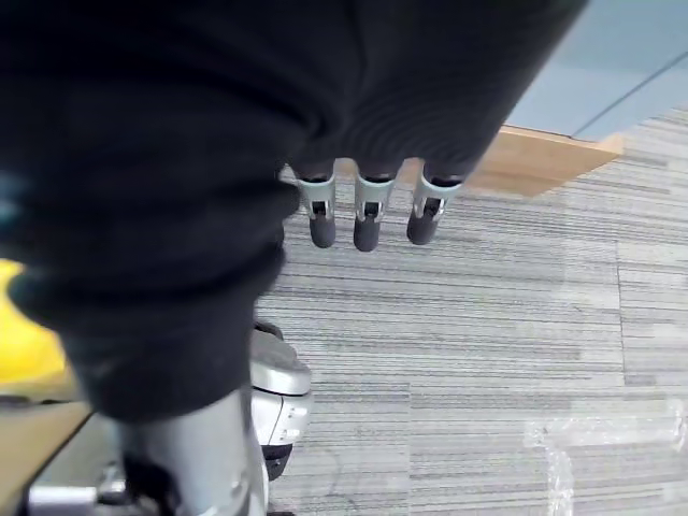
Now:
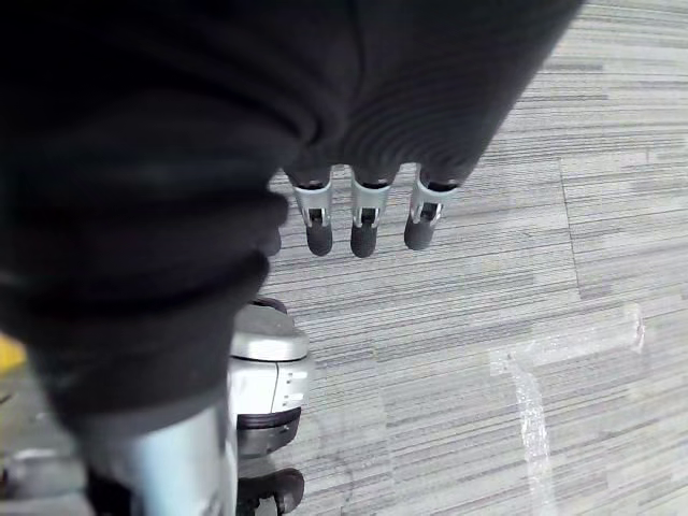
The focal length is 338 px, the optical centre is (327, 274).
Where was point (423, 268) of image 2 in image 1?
[470, 322]
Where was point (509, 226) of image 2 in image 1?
[560, 297]
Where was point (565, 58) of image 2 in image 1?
[633, 150]
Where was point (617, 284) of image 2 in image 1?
[662, 375]
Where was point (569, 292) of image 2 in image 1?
[613, 375]
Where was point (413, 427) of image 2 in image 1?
[436, 484]
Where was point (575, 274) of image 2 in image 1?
[622, 358]
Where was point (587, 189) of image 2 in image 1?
[641, 276]
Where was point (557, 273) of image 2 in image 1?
[604, 353]
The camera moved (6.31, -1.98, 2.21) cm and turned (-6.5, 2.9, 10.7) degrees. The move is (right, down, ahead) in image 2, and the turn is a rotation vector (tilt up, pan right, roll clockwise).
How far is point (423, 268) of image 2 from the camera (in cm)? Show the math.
Match in image 1: (470, 322)
Lens distortion: small
Without the rotation = (470, 322) rotated by (6.5, -2.9, -10.7) degrees = (452, 258)
Shift in x = 452 - 423 = 29 px
Pixels from centre = 452 - 327 = 125 px
Depth = (focal length * move right - pixels from centre * move ahead) / shift = (338 * 6.31 - 125 * 2.21) / 29 = (2132.78 - 276.25) / 29 = 1856.53 / 29 = 64.0 cm
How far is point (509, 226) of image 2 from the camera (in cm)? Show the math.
Match in image 1: (560, 297)
Lens distortion: small
Without the rotation = (560, 297) rotated by (6.5, -2.9, -10.7) degrees = (534, 218)
Shift in x = 534 - 509 = 25 px
Pixels from centre = 534 - 327 = 207 px
Depth = (focal length * move right - pixels from centre * move ahead) / shift = (338 * 6.31 - 207 * 2.21) / 25 = (2132.78 - 457.47) / 25 = 1675.31 / 25 = 67.0 cm
